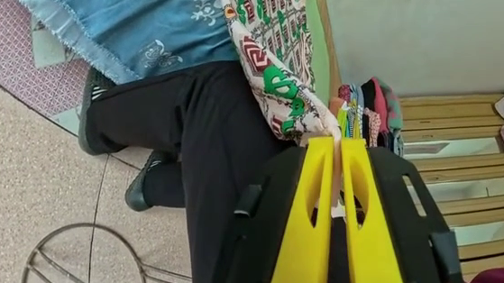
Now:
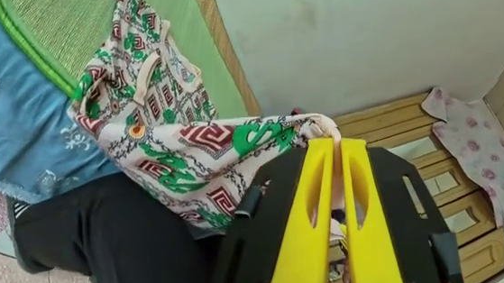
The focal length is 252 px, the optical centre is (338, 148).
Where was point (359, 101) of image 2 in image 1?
[434, 86]
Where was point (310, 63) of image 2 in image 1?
[397, 36]
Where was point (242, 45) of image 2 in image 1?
[336, 5]
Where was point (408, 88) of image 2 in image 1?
[485, 85]
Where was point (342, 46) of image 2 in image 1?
[431, 26]
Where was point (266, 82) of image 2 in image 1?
[350, 46]
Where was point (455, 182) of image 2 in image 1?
out of view
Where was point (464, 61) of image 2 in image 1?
out of view
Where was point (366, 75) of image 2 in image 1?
[448, 60]
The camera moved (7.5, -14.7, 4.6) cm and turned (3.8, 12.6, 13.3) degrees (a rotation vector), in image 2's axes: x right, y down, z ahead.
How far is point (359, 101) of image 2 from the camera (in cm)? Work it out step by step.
Match in image 1: (434, 86)
Lens distortion: too large to triangulate
Estimated depth ≈ 292.4 cm
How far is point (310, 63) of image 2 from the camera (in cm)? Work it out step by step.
Match in image 1: (397, 36)
Lens distortion: too large to triangulate
Estimated depth ≈ 218.8 cm
